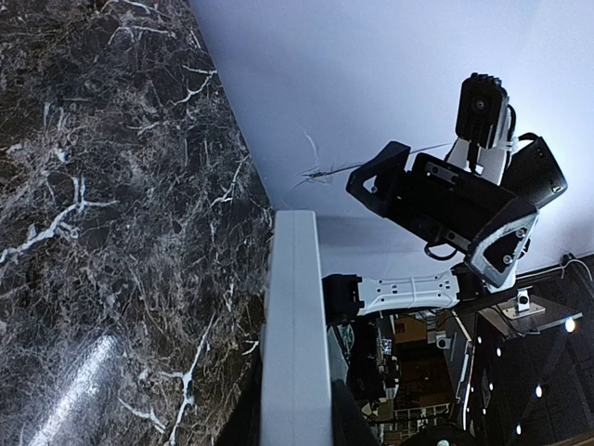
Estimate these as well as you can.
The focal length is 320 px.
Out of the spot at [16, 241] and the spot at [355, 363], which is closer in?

The spot at [16, 241]

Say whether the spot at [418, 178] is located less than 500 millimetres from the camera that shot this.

Yes

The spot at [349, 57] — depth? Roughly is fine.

550 millimetres

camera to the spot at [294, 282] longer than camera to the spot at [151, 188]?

No

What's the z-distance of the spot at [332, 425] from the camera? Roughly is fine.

70 millimetres

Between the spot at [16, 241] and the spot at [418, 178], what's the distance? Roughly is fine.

334 millimetres

